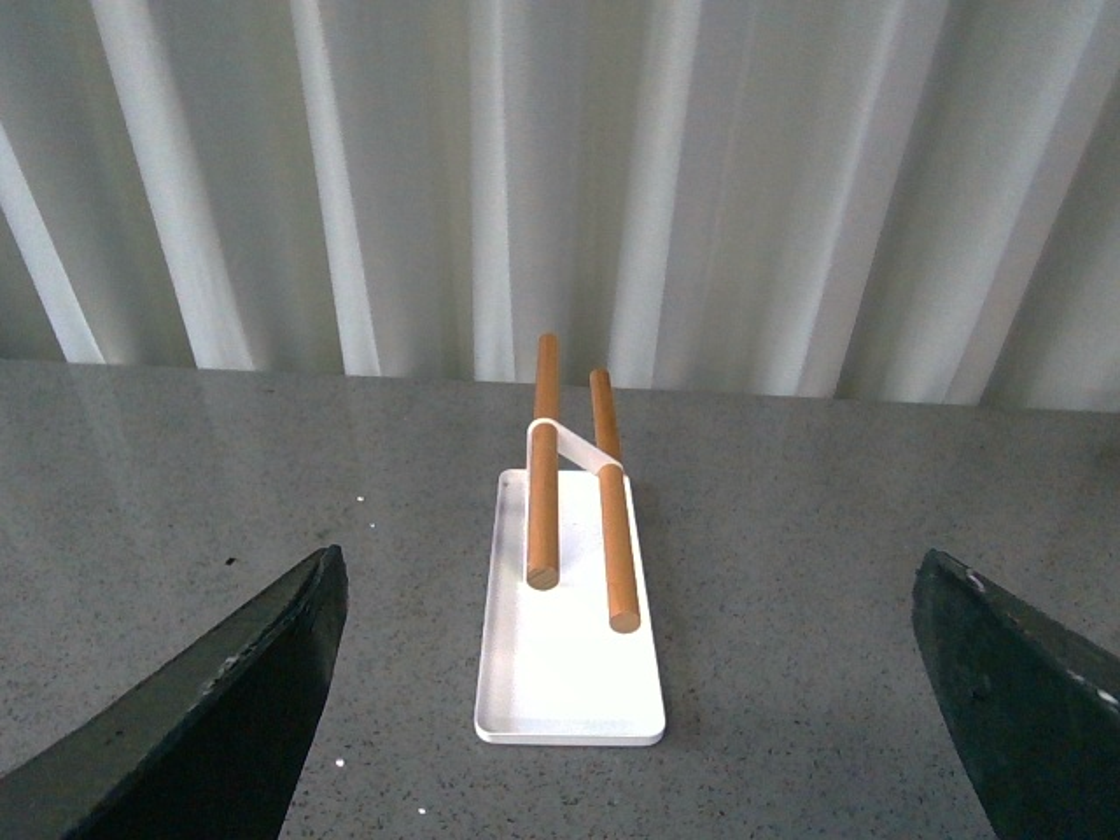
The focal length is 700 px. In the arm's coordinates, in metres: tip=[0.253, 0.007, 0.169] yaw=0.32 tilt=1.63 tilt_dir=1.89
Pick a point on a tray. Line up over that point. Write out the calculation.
Tray: pixel (569, 681)
Going straight down, the gripper lands: below the image
Offset right in the image ≈ 0.004 m
Offset up in the image ≈ 0.222 m
Image right, in the arm's axes = (cos(yaw), sin(yaw)) = (cos(0.32), sin(0.32)) = (0.949, 0.315)
Image up, in the arm's axes = (-sin(yaw), cos(yaw)) = (-0.315, 0.949)
Move = offset right × image right + offset up × image up = 0.004 × (0.949, 0.315) + 0.222 × (-0.315, 0.949) = (-0.066, 0.212) m
New position = tip + move = (0.253, 0.007) + (-0.066, 0.212) = (0.187, 0.219) m
Length of the move = √((-0.066)² + 0.212²) = 0.222 m
Already lined up (within 0.02 m)? 0.222 ≥ 0.02, so no
